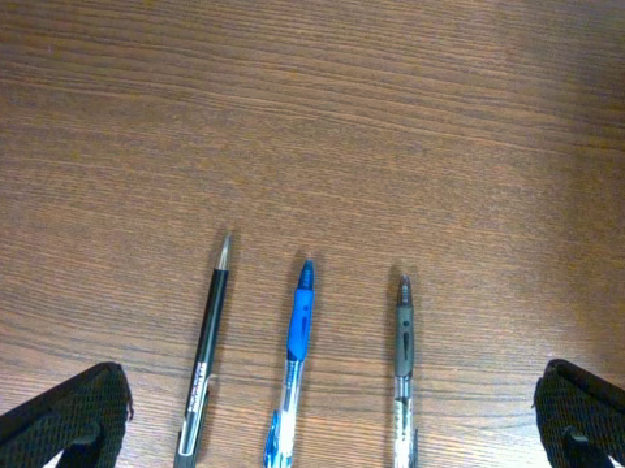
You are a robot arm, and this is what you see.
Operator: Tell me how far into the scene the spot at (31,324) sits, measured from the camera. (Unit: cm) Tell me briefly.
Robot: Along the camera's viewing axis, the spot at (31,324) is 26.3 cm out.
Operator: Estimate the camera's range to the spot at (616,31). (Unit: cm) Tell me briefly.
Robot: The spot at (616,31) is at a depth of 24.7 cm.
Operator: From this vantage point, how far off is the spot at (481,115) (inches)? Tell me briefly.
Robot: Relative to the camera, the spot at (481,115) sits at a depth of 9.9 in.
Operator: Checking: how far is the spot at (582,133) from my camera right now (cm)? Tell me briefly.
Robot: In camera coordinates, the spot at (582,133) has a depth of 24.6 cm.
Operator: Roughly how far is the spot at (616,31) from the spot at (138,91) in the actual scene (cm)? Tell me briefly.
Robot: The spot at (138,91) lies at a distance from the spot at (616,31) of about 29.8 cm.
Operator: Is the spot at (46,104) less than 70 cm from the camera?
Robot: yes
